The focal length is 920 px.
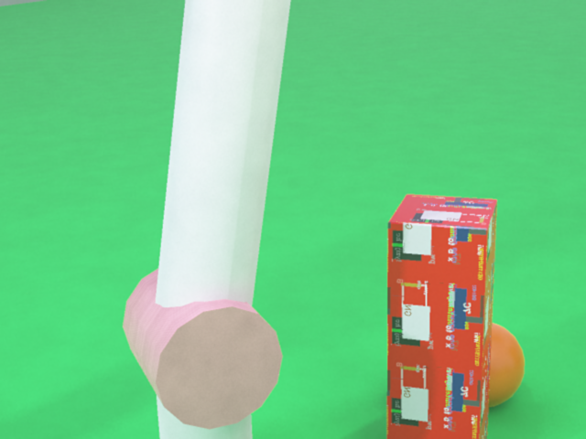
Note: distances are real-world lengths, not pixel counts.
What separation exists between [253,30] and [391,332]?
0.815 feet

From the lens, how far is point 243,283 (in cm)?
53.8

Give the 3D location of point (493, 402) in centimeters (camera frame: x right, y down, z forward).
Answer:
(16.3, 14.9, 74.4)

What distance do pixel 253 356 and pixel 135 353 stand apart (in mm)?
85

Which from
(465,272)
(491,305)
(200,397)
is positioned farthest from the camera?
(491,305)

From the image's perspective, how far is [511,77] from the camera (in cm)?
231.5

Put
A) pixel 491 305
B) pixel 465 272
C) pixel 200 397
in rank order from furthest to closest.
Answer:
pixel 491 305
pixel 465 272
pixel 200 397

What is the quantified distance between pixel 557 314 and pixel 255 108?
21.49 inches

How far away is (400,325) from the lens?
0.635 m

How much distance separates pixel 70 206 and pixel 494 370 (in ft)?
2.642

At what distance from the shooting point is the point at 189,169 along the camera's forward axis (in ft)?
1.688

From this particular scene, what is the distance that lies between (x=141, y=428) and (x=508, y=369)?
302mm

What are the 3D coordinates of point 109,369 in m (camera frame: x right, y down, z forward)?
(-0.170, 0.139, 0.854)

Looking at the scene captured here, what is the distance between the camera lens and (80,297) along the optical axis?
3.345 ft

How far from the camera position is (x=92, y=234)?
1.227 metres

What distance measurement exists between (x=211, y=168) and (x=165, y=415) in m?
0.160

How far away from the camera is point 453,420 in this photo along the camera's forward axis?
0.645 meters

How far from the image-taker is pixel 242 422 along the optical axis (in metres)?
0.567

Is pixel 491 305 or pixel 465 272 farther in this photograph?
pixel 491 305

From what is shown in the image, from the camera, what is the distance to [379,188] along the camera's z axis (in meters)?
1.394

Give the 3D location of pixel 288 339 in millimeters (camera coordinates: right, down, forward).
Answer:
(-4, 118, 902)

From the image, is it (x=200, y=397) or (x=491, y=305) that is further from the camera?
(x=491, y=305)
